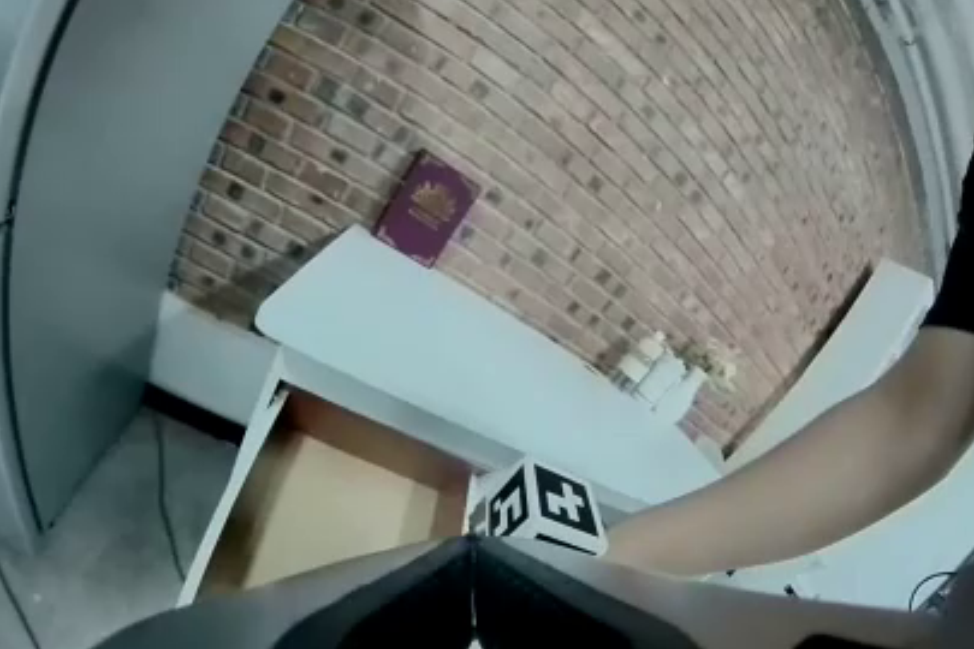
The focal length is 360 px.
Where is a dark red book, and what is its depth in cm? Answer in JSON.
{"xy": [434, 198], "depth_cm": 75.4}
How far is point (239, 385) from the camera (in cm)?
89.4
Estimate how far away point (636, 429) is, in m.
0.79
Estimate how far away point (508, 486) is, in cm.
27.2
